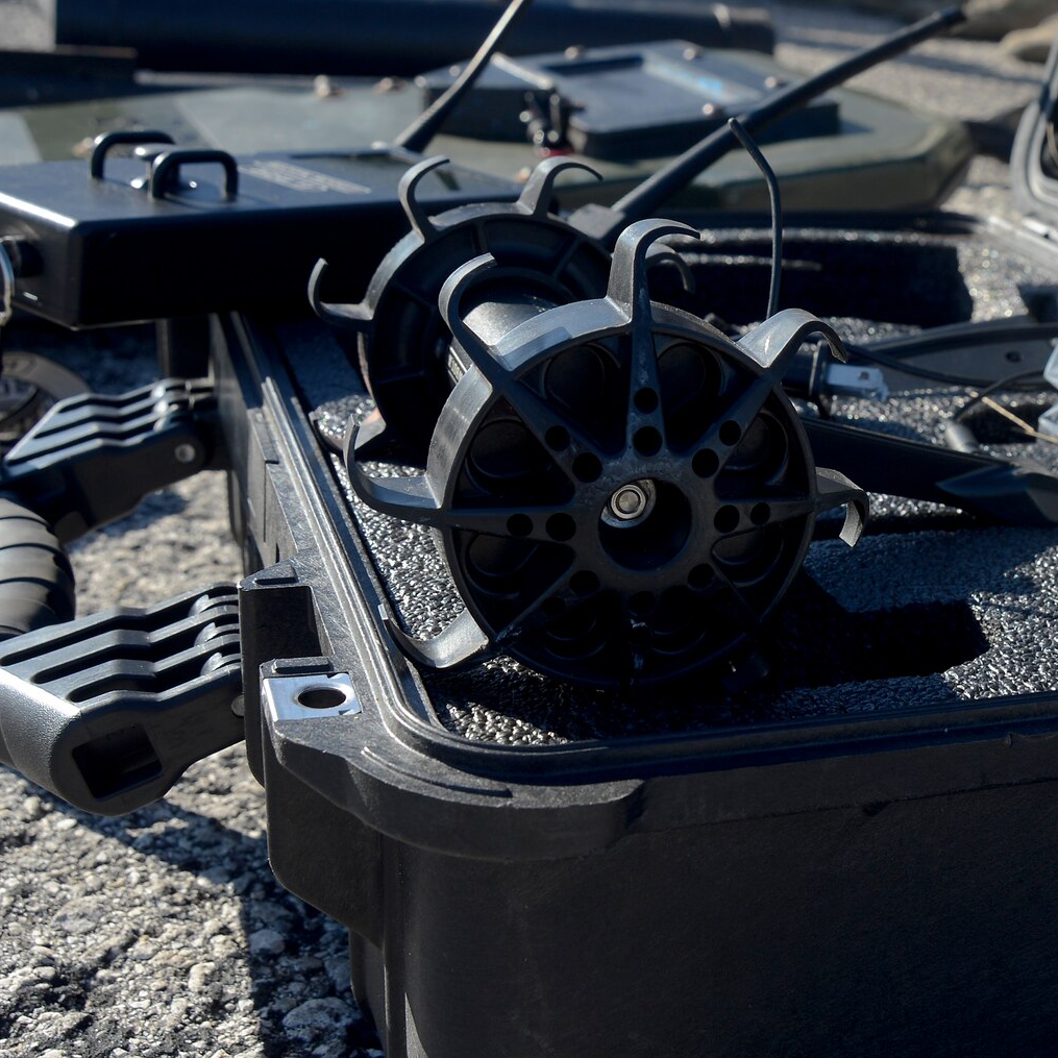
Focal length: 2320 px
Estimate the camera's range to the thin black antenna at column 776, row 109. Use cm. About 83.6 centimeters
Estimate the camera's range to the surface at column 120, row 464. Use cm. About 80.8 centimeters
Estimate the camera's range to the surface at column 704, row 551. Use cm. About 57.7 centimeters
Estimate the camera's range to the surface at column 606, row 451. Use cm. About 56.2 centimeters
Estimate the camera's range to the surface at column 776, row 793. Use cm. About 56.5 centimeters
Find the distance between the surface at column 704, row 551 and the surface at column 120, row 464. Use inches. About 12.3 inches
